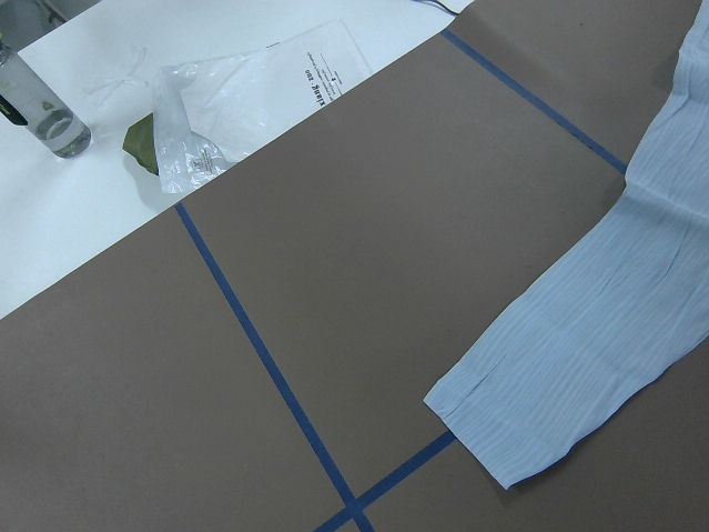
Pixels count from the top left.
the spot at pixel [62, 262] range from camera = 29.6 in
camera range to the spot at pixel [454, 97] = 24.0 in
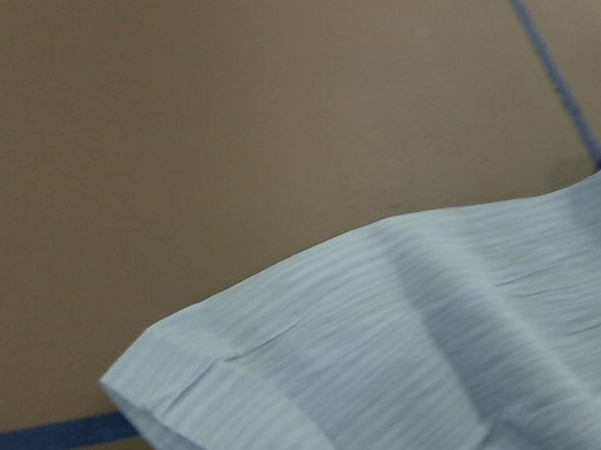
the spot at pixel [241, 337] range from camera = 8.5 in
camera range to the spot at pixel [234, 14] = 12.3 in
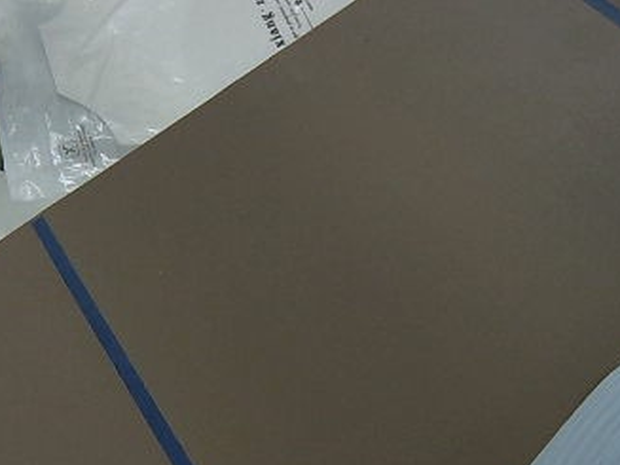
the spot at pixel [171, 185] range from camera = 24.5 in
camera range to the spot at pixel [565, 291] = 19.9 in
